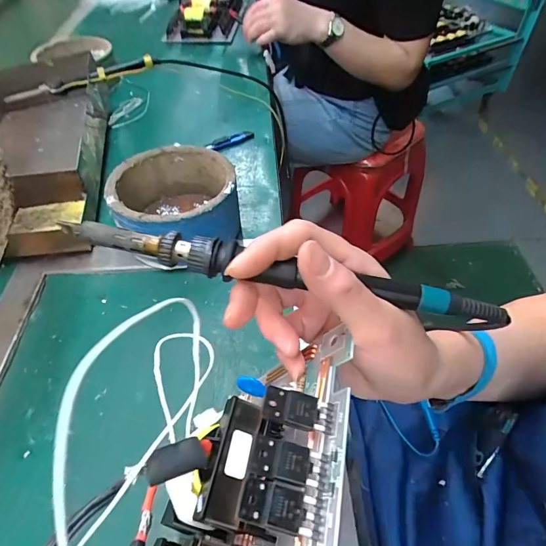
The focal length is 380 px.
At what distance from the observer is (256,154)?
0.498 meters

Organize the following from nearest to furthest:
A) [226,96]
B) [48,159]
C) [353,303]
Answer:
[353,303]
[48,159]
[226,96]

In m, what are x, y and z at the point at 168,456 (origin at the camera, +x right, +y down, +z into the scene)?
(-0.044, 0.078, 0.162)

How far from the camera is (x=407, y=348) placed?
0.193m

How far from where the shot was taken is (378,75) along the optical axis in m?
0.800

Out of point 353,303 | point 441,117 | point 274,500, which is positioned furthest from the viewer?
point 441,117

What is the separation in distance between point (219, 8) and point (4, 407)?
0.784 metres

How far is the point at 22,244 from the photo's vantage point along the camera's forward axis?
14.10 inches

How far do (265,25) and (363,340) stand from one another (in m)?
0.655

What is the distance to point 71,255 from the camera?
1.261 ft

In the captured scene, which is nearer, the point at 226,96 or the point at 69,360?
the point at 69,360

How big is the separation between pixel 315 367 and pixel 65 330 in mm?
246

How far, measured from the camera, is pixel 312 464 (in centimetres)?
15.8

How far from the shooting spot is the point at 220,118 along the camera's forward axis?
0.629m

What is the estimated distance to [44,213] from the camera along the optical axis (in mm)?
387

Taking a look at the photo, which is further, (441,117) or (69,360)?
(441,117)

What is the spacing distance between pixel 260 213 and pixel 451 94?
78.10 inches

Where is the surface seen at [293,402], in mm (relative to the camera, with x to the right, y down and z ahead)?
(9, 59, 172)

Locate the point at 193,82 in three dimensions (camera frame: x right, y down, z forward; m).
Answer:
(-0.123, -0.294, 0.587)

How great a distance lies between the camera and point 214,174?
1.363 feet

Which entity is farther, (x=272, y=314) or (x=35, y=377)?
(x=35, y=377)

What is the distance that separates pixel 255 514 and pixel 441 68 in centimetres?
218.4

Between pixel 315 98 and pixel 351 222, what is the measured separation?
52.3 centimetres
